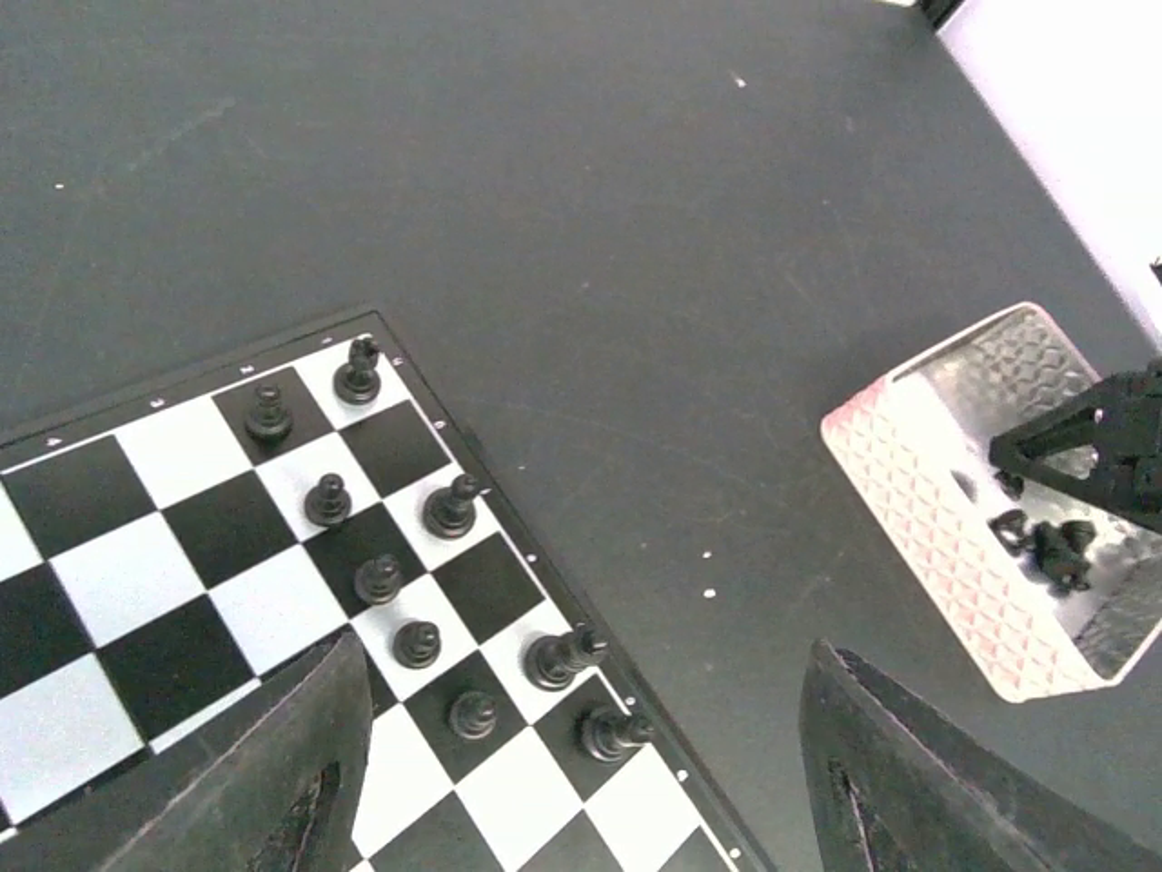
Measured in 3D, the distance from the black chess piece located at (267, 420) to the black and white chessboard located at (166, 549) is 52 mm.
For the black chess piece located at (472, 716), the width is 15 mm.
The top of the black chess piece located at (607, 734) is 51 mm above the table.
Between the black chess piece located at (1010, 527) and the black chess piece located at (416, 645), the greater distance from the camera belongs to the black chess piece located at (1010, 527).
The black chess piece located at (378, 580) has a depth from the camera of 231 mm.
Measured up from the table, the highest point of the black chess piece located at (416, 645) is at 28 mm.
